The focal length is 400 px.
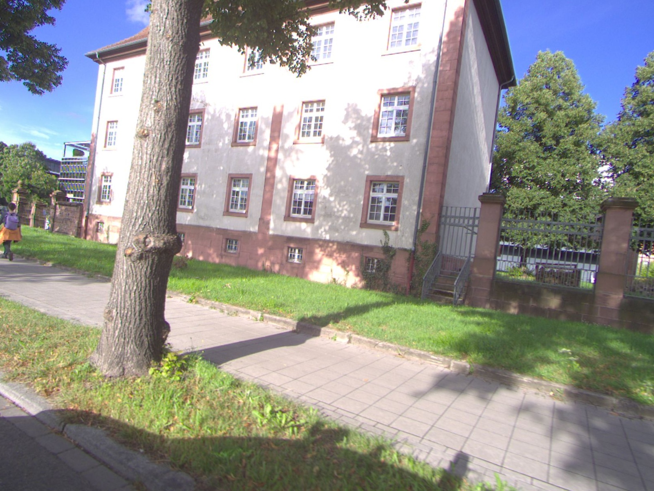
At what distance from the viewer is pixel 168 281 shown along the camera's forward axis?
3816 mm

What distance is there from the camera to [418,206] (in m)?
15.1

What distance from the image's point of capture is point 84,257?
13.2 meters

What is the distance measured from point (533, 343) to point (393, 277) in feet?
28.1

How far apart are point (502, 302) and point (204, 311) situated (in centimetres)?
1003

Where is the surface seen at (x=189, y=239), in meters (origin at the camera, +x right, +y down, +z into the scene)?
(-7.25, -0.31, 20.96)

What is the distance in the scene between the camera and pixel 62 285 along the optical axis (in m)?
8.54

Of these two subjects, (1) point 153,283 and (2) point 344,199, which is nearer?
(1) point 153,283

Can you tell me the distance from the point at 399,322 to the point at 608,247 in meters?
8.30

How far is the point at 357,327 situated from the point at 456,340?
1592mm

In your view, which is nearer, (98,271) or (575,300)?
(98,271)

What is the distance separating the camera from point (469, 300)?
45.7ft

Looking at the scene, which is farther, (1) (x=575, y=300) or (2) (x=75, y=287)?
(1) (x=575, y=300)

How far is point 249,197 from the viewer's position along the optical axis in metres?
19.2

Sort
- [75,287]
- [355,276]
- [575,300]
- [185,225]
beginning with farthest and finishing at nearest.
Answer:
[185,225], [355,276], [575,300], [75,287]

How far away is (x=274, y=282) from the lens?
12336 mm

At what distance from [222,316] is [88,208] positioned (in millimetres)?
23342

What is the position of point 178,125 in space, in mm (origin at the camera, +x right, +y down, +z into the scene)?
(-1338, -1031, 3597)

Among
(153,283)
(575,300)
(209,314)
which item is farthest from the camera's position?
(575,300)

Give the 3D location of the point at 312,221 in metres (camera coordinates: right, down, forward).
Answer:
(-0.64, -0.97, 17.28)

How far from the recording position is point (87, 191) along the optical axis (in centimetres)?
2611

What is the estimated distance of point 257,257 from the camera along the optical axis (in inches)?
733

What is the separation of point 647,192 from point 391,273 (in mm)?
19343
